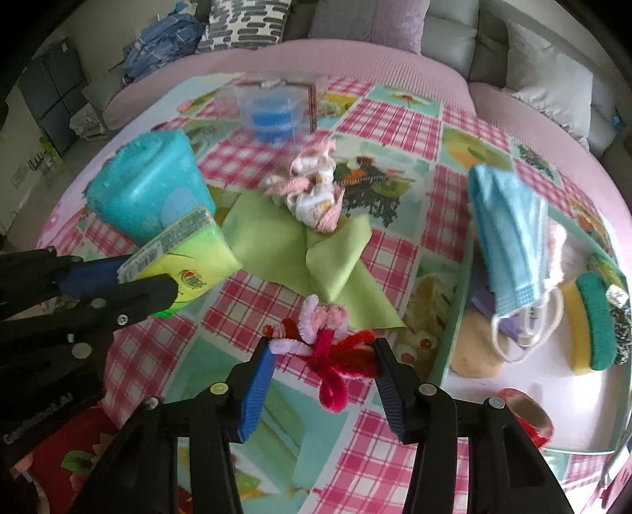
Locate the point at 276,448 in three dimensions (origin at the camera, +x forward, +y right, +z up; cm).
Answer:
(11.8, -2.7, -10.2)

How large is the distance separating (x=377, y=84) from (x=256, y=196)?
339 mm

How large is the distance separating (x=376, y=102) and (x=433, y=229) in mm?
243

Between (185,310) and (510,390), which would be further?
(185,310)

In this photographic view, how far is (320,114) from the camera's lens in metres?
0.268

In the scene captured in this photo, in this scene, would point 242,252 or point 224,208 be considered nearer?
point 242,252

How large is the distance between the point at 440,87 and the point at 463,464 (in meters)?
0.628

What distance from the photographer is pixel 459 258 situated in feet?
0.569

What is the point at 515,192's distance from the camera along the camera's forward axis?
0.107 metres

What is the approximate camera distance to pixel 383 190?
203 mm

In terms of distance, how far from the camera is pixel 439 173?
217 millimetres

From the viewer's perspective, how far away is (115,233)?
0.643ft

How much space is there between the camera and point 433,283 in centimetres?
16.5

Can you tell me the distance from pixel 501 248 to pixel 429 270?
0.065 metres

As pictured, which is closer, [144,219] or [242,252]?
[144,219]

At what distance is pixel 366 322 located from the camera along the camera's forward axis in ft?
0.490

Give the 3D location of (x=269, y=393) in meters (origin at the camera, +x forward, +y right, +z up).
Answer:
(0.136, -0.031, -0.071)

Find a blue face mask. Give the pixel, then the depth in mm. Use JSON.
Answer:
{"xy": [510, 237], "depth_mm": 105}
